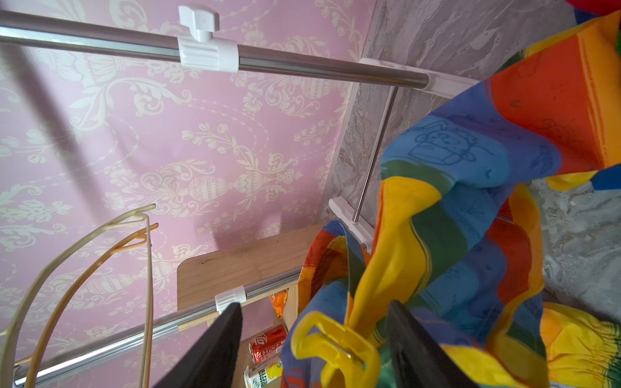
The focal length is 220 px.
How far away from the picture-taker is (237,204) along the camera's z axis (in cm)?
67.2

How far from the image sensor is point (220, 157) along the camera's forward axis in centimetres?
55.6

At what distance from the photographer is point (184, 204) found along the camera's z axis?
1.920 feet

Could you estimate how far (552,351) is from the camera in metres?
0.290

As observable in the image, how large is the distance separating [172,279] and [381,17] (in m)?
0.929

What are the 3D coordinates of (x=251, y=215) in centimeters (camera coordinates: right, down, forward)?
(-19.8, 7.9, 73.0)

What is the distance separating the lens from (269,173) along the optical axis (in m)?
0.661

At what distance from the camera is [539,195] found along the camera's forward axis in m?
0.305

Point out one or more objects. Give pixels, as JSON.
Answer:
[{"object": "yellow pin", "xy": [332, 349]}, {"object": "rainbow jacket", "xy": [471, 208]}]

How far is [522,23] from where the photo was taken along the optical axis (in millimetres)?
296

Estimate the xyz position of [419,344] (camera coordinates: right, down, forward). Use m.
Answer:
(0.034, 0.046, 0.069)

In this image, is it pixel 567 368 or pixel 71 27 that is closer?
pixel 71 27

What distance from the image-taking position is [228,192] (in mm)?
629

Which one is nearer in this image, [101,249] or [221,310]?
[221,310]

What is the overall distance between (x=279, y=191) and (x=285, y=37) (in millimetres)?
407

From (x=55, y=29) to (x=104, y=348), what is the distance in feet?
1.217

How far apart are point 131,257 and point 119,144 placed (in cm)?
33.0

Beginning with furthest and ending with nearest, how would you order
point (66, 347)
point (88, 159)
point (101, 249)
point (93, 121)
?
point (66, 347)
point (101, 249)
point (88, 159)
point (93, 121)
